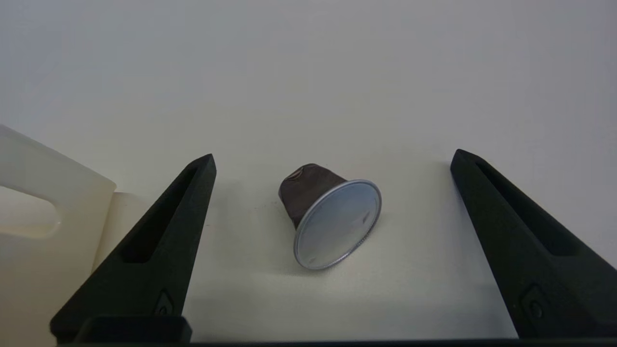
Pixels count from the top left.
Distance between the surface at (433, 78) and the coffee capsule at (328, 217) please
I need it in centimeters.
9.6

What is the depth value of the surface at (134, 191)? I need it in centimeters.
14.5

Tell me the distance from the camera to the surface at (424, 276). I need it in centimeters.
11.3

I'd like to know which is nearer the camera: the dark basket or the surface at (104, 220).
not in the image

